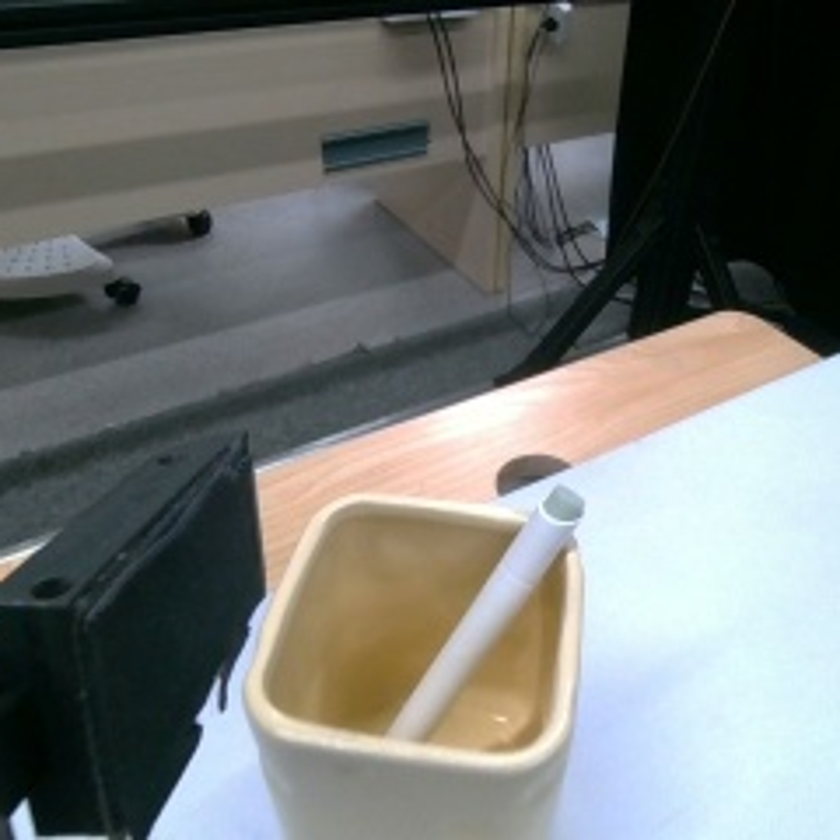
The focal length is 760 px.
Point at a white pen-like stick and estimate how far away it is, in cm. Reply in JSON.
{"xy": [544, 533], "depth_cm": 21.1}
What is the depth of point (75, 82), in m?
1.07
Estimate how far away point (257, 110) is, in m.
1.23
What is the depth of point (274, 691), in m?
0.19
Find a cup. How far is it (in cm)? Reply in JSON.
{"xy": [397, 558], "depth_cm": 24.2}
